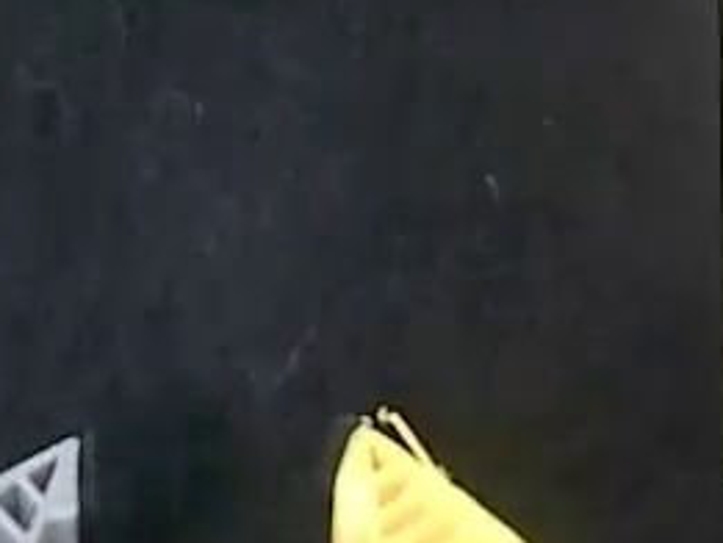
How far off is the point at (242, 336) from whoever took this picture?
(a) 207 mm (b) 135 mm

(b)

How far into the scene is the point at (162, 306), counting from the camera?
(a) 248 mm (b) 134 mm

(b)

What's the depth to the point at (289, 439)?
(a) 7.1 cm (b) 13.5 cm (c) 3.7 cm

(b)

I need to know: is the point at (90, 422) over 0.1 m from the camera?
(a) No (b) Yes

(b)

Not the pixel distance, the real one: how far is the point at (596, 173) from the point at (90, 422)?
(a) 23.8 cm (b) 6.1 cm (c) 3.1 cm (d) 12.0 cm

(b)

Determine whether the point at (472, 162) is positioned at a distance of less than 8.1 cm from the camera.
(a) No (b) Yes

(a)

